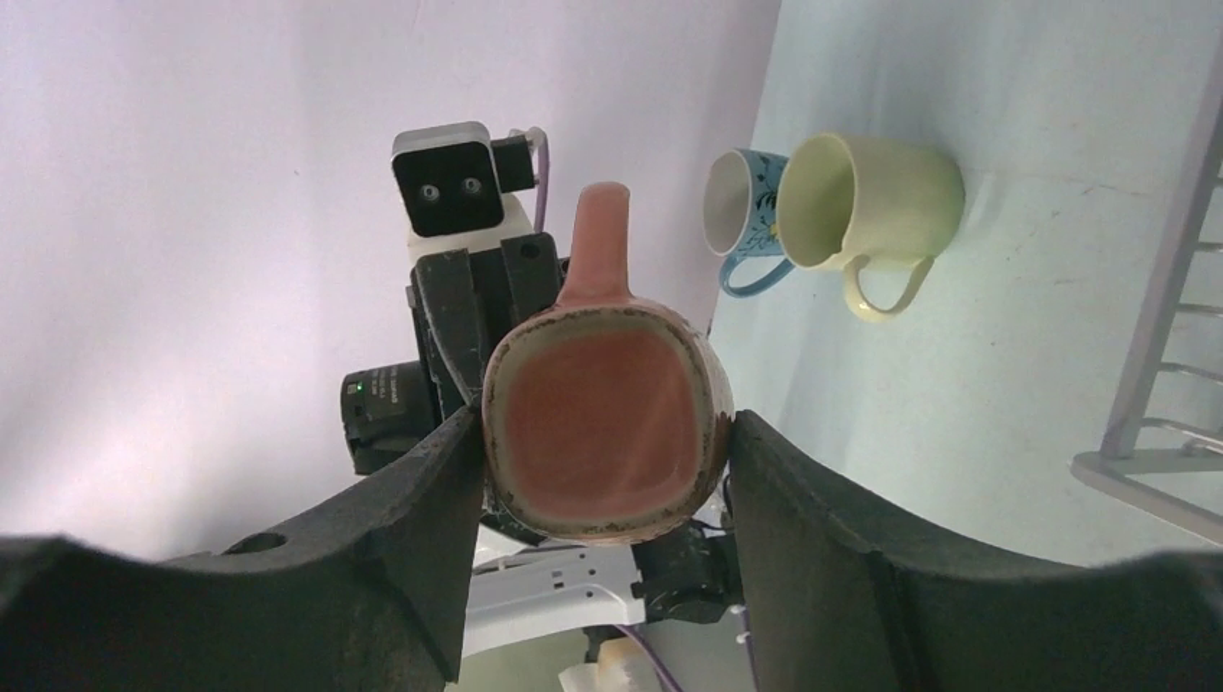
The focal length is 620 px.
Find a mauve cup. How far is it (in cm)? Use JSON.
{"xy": [609, 407], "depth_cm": 12.2}
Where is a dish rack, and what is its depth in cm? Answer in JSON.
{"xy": [1106, 469], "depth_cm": 23.2}
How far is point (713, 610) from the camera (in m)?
0.527
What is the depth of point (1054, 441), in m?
0.337
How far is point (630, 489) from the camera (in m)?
0.123
